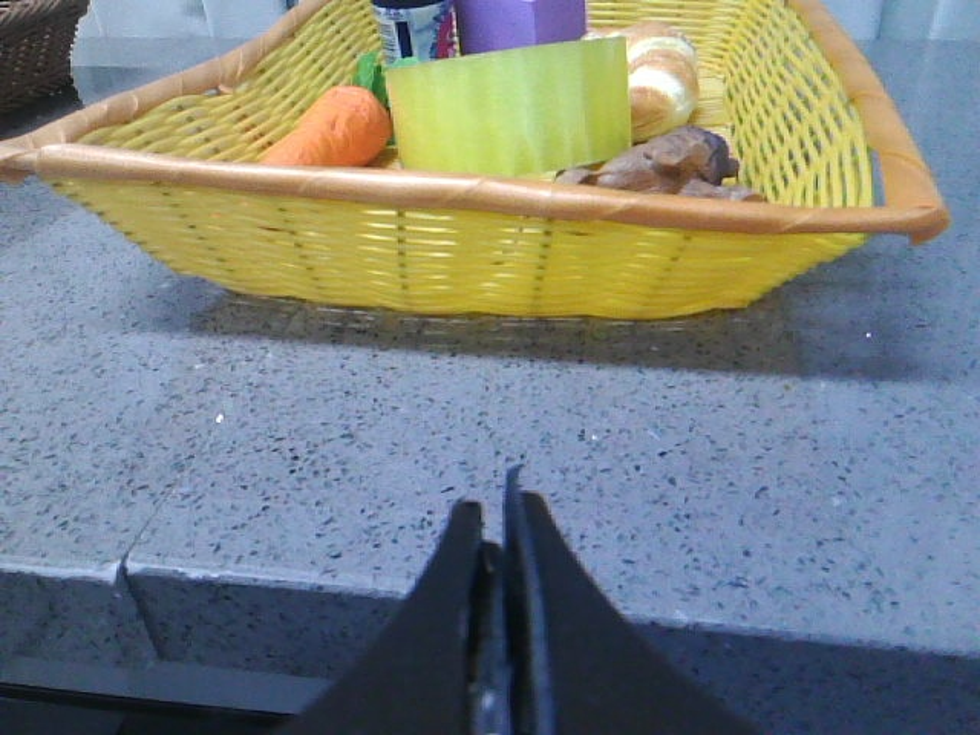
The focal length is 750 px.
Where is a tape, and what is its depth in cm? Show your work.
Location: (507, 104)
Opposite edges: (394, 128), (628, 101)
Apparent span = sqrt((628 - 394)^2 + (128 - 101)^2) = 236 px
Physical span: about 10.4 cm
Distance from the camera = focal length * physical span / apparent span = 750 * 10.4 / 236 = 33.1 cm
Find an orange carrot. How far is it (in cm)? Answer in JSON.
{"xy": [331, 127], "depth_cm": 36.0}
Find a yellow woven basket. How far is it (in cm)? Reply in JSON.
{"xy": [460, 247], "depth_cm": 24.5}
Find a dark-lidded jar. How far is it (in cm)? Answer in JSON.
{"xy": [412, 29], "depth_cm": 43.7}
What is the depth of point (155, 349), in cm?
27.1
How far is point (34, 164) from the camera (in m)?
0.24
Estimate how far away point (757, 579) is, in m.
0.18
